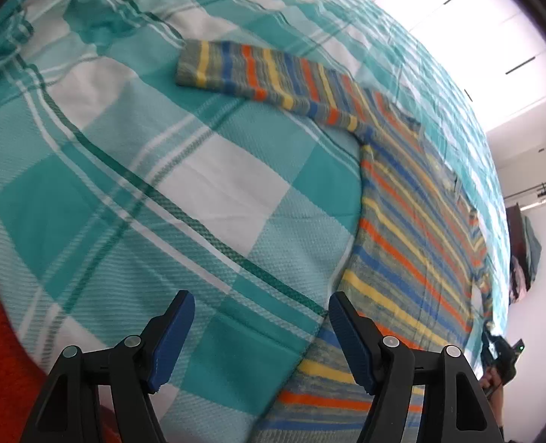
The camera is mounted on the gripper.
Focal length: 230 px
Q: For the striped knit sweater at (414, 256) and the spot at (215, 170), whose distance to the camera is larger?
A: The striped knit sweater at (414, 256)
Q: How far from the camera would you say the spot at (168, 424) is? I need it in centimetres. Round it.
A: ~9 centimetres
